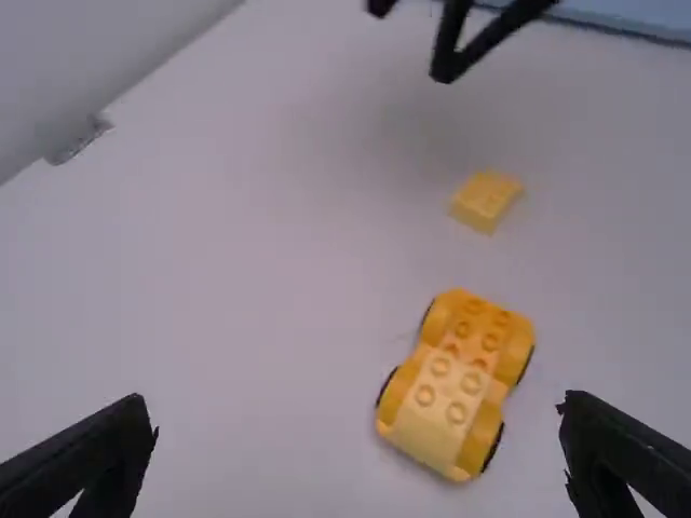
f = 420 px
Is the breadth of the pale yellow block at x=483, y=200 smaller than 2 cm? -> no
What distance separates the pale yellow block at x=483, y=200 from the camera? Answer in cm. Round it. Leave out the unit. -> 29
